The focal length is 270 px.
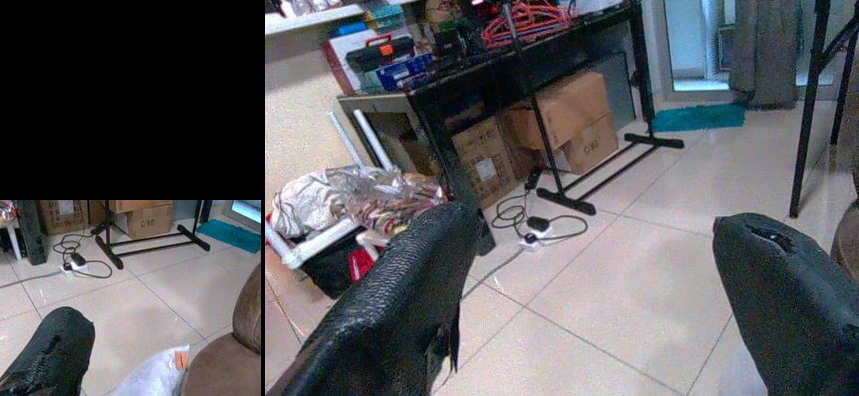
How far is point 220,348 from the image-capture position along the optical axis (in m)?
0.618

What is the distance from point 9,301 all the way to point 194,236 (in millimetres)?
1156

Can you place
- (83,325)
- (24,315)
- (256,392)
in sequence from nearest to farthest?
(83,325) → (256,392) → (24,315)

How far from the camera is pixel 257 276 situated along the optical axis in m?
0.548

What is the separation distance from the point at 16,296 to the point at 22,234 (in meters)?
0.331

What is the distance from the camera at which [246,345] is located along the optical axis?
0.604 m

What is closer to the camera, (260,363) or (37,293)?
(260,363)

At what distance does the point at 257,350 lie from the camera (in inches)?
23.06

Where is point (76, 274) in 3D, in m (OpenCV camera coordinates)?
(-0.273, -0.118, 1.417)

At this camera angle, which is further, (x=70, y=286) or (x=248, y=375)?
(x=70, y=286)

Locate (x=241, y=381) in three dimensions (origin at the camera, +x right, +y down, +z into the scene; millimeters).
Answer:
(231, 174, 524)

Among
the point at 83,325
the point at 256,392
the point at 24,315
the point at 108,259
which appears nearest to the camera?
the point at 83,325

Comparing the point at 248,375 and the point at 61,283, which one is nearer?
the point at 248,375

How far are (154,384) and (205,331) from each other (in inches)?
25.04

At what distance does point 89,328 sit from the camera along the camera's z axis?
0.096 m

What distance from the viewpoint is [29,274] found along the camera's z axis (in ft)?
4.610

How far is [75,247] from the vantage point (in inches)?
63.62

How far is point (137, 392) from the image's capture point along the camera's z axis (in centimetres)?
54.9

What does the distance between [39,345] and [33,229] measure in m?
1.423

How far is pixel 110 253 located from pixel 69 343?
147.7 cm

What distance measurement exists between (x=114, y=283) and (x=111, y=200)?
51.6 centimetres

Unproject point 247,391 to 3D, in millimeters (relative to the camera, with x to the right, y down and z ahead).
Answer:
(234, 188, 501)

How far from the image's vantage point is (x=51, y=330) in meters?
0.081
